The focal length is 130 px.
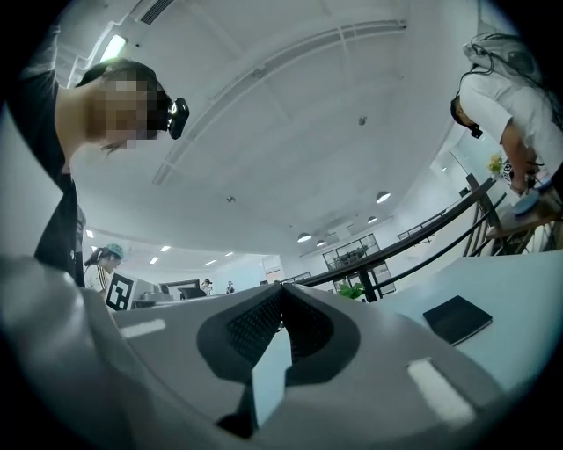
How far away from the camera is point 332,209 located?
577.8 centimetres

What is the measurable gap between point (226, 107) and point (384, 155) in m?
4.640

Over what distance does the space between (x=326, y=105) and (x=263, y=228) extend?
4075 millimetres

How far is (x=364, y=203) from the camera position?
19.129 ft

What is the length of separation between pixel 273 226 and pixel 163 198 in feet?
12.945

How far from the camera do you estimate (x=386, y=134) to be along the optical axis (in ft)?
9.174

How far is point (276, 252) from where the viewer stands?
17.882 ft

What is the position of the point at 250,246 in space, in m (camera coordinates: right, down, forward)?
(-1.034, 0.871, 4.211)

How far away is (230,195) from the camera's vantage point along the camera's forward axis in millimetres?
3436

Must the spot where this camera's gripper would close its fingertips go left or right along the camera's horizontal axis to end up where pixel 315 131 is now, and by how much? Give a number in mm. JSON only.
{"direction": "right", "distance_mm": 725}

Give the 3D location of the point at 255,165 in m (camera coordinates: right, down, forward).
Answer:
(-0.616, -1.254, 2.934)

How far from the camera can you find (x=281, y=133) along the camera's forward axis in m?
2.420

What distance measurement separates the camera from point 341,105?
2062 millimetres

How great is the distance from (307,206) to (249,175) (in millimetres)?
2747

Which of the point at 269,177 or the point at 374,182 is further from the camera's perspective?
the point at 374,182

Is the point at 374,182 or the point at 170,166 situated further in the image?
the point at 374,182

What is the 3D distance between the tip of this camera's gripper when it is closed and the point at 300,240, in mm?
4646

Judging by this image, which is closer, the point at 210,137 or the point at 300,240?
the point at 210,137

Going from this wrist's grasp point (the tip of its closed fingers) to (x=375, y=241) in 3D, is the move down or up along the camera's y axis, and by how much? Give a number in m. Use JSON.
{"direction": "down", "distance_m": 1.035}

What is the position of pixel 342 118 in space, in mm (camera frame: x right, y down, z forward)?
(1315, -2213, 2343)

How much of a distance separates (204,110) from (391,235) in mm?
8106

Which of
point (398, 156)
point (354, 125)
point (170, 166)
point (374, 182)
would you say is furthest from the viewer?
point (374, 182)

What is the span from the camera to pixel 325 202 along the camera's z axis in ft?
16.887

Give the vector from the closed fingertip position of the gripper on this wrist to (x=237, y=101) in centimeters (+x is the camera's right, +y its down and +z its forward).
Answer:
(-63.9, -178.6, 141.2)

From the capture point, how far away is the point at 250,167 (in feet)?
9.592

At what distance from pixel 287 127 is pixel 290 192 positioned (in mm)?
2022

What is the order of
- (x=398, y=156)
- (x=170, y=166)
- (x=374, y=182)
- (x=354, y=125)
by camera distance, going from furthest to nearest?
(x=374, y=182)
(x=398, y=156)
(x=354, y=125)
(x=170, y=166)
